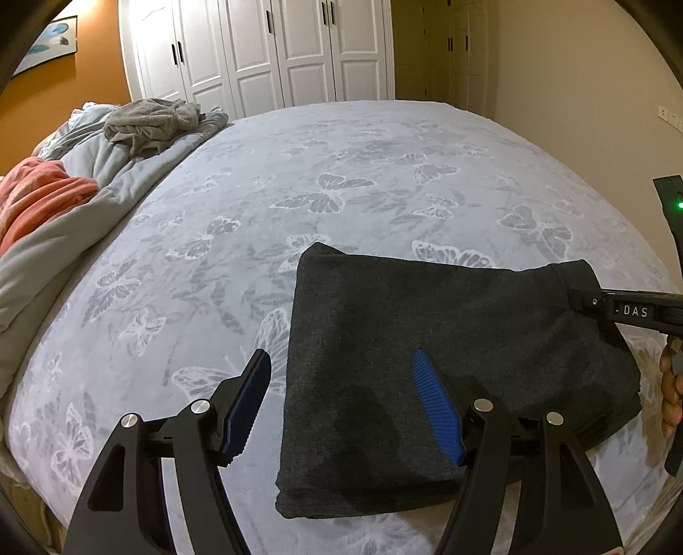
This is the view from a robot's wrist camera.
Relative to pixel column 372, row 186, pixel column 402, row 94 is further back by 290.1 cm.
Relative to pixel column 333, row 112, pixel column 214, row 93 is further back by 58.3 cm.
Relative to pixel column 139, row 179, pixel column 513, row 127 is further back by 130.4 cm.
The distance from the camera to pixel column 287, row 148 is 63.1 cm.
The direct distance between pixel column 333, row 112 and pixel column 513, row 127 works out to 211.9 cm.
